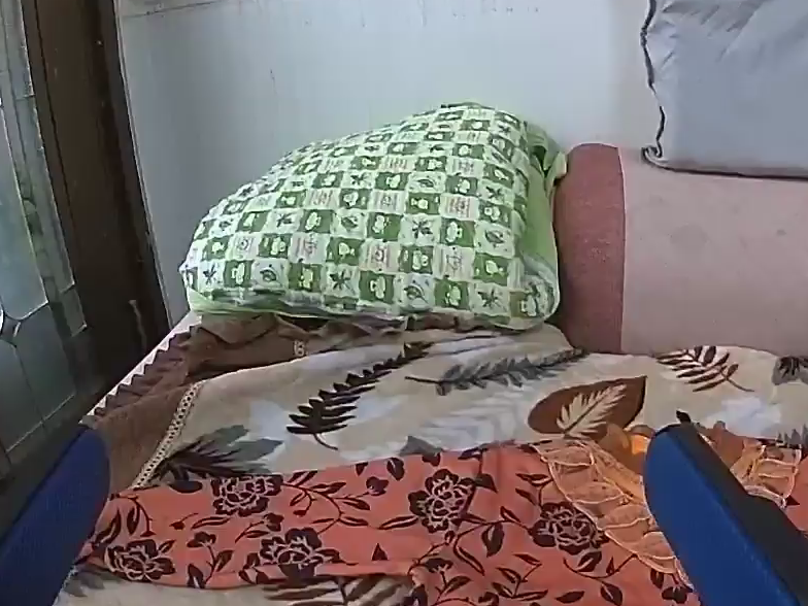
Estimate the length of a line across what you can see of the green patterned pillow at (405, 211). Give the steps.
True size ≈ 49.2 cm
Edge pixels: (220, 202), (551, 219)
Size in pixels = √((551 − 220)² + (219 − 202)²) = 331 px
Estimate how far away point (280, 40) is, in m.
1.163
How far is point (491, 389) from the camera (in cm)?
72.8
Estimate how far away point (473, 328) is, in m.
0.792
